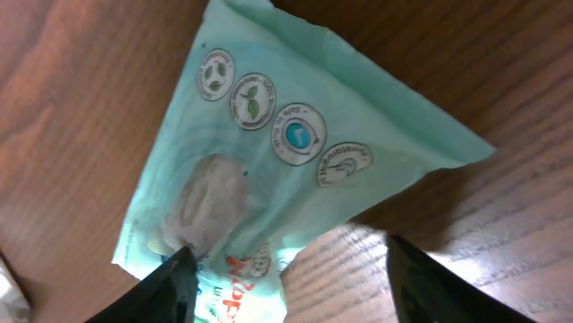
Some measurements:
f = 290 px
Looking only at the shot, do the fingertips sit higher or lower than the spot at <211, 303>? higher
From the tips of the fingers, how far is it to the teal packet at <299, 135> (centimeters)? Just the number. 4.7
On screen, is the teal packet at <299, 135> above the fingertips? yes
